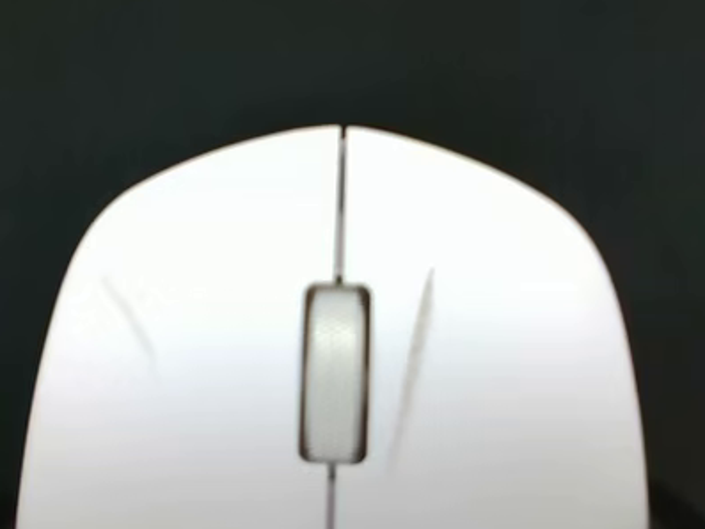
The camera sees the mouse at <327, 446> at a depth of 0.10 meters.
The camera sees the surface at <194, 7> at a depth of 0.11 meters.
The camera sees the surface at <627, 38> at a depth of 0.12 meters.
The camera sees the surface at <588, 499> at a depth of 0.10 meters.
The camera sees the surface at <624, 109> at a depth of 0.12 meters.
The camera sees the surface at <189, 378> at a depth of 0.10 meters.
